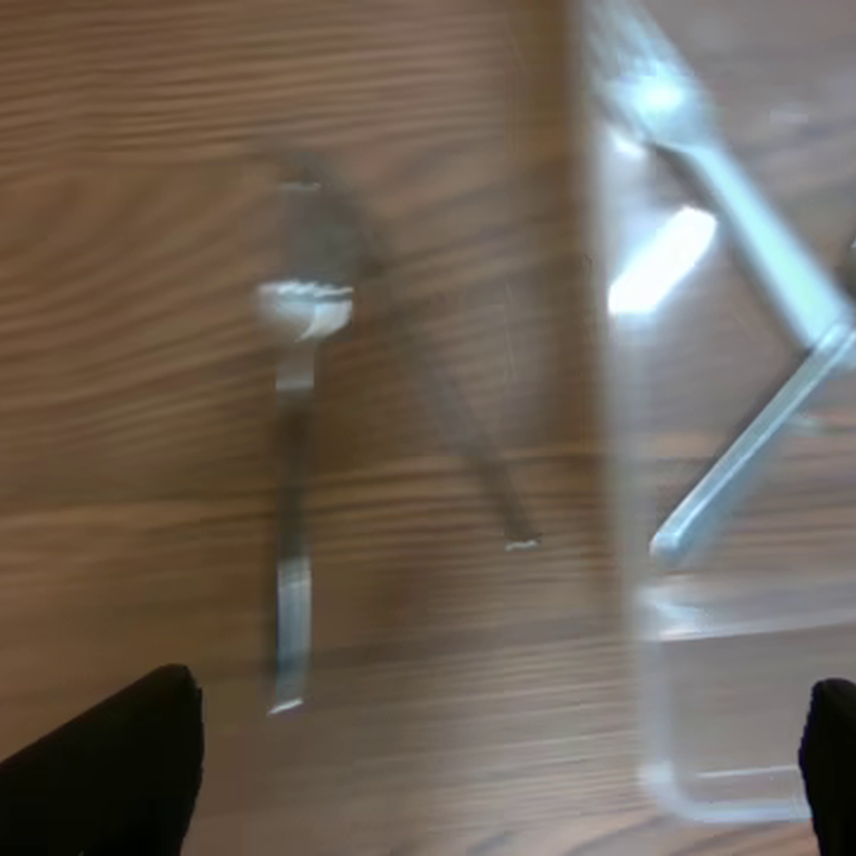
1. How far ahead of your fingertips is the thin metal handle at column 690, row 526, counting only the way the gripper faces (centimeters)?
19.6 centimeters
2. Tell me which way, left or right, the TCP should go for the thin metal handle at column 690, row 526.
right
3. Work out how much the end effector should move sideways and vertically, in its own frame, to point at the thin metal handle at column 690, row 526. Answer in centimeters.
7.6 centimeters to the right, 10.2 centimeters down
